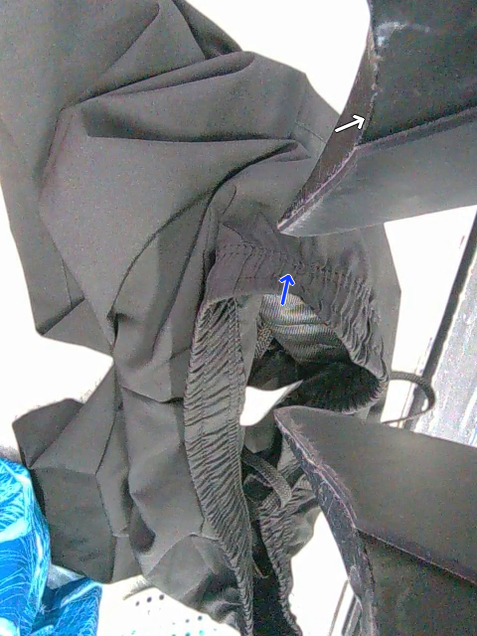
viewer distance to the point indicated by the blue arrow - 6.7 in
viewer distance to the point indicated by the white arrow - 2.7 in
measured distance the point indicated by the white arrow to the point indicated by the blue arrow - 4.1 in
